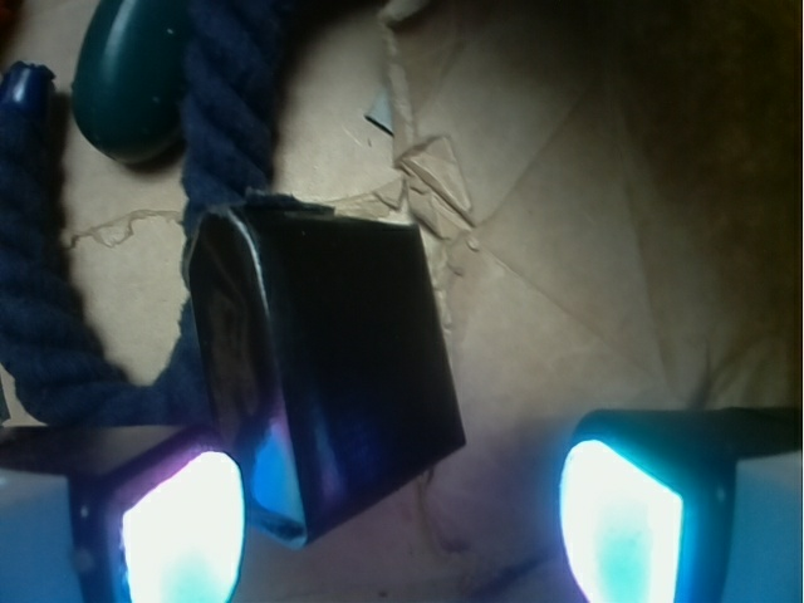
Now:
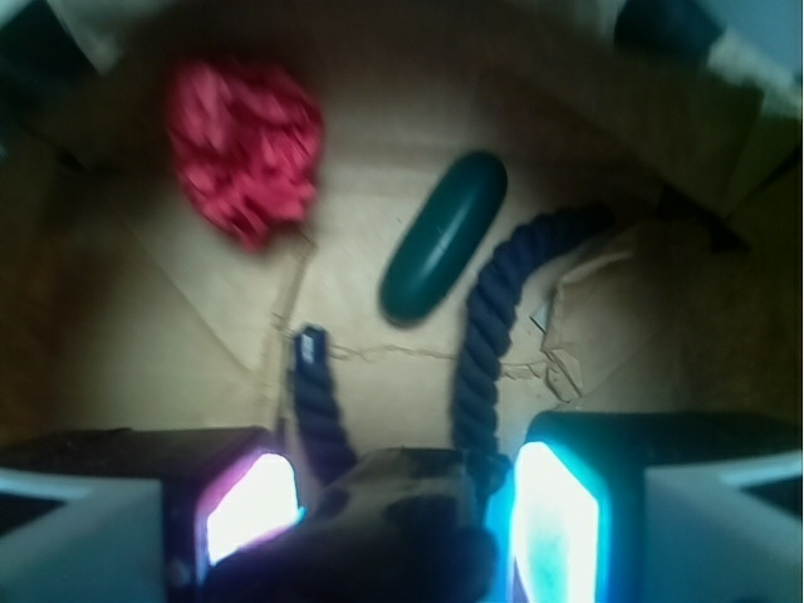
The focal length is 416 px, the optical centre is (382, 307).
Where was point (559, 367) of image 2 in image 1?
[426, 183]
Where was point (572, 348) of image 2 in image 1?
[440, 146]
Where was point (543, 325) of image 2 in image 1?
[388, 124]
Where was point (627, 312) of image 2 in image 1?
[524, 75]
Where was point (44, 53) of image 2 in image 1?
out of view
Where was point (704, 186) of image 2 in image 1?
out of view
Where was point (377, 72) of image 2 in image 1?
out of view
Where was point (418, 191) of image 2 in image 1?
out of view
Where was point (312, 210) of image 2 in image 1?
out of view
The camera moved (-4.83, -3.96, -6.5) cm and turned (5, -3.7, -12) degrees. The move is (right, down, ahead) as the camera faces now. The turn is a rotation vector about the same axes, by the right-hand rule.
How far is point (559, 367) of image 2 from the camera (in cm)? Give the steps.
Match in image 1: (426, 183)
Lens distortion: small
Without the rotation = (426, 183) rotated by (-5, 3.7, 12) degrees = (473, 235)
Disparity in y = 235 - 367 = -132 px
Pixels from centre = 235 - 307 = -72 px
Depth = (focal length * move down - pixels from centre * move ahead) / disparity = (416 * (-3.96) - (-72) * (-6.5)) / (-132) = (-1647.36 - 468) / (-132) = -2115.36 / (-132) = 16.0 cm
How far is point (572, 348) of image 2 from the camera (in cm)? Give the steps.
Match in image 1: (440, 146)
Lens distortion: small
Without the rotation = (440, 146) rotated by (-5, 3.7, 12) degrees = (494, 202)
Disparity in y = 202 - 348 = -146 px
Pixels from centre = 202 - 307 = -105 px
Depth = (focal length * move down - pixels from centre * move ahead) / disparity = (416 * (-3.96) - (-105) * (-6.5)) / (-146) = (-1647.36 - 682.5) / (-146) = -2329.86 / (-146) = 16.0 cm
